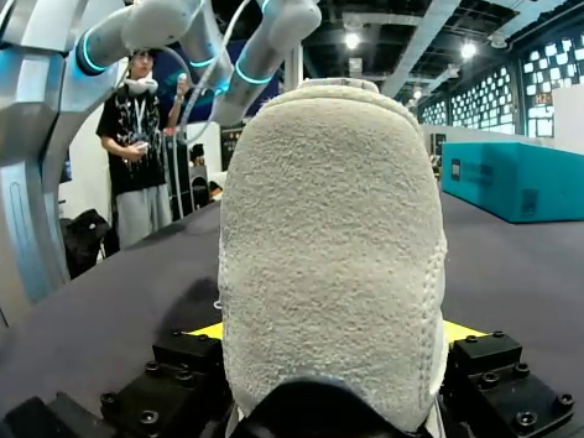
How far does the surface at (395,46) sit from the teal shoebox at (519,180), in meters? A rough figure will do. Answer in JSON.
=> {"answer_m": 7.20}
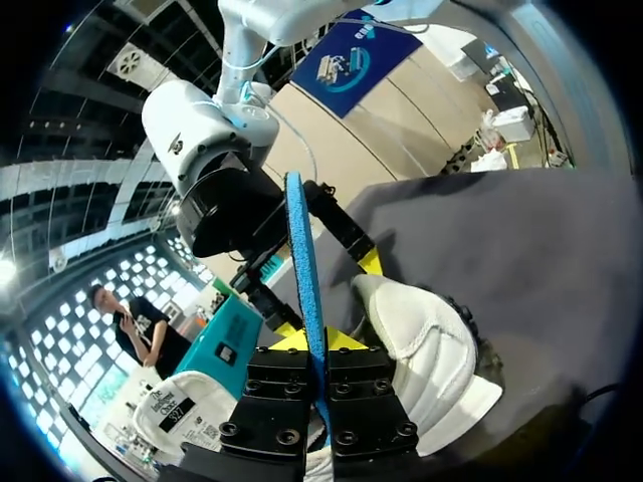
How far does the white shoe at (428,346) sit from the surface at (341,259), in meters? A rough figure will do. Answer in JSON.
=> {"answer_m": 0.45}
